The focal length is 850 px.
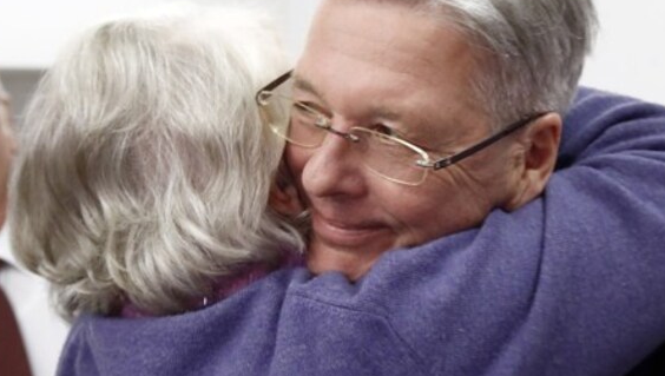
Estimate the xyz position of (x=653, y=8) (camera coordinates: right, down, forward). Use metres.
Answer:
(0.71, -0.40, 1.90)

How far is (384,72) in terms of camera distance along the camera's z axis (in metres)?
0.70

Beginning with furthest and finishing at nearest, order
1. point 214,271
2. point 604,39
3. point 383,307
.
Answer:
point 604,39 → point 214,271 → point 383,307

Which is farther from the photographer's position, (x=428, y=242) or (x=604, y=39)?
(x=604, y=39)

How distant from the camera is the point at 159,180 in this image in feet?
2.61

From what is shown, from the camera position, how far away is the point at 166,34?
2.67 ft

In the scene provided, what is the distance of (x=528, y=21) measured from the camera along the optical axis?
2.31ft

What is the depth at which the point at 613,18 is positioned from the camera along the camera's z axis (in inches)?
77.3

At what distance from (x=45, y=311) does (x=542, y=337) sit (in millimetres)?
928

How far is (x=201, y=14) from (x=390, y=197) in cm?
29

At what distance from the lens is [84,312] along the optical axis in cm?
83

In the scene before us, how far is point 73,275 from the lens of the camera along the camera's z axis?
0.84 m

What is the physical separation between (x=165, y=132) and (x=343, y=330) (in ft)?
0.87

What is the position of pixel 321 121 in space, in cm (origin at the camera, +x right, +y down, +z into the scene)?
(-1, -6, 76)

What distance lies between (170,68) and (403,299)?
32 centimetres

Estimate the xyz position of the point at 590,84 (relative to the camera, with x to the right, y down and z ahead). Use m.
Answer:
(0.62, -0.25, 2.07)

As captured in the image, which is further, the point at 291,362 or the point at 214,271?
the point at 214,271

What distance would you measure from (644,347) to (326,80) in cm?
34

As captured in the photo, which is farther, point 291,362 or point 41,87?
point 41,87

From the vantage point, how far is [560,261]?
0.66 m

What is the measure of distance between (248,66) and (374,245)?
0.71 feet

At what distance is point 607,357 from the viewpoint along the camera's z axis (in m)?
0.67

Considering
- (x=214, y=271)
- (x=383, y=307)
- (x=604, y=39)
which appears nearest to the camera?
(x=383, y=307)
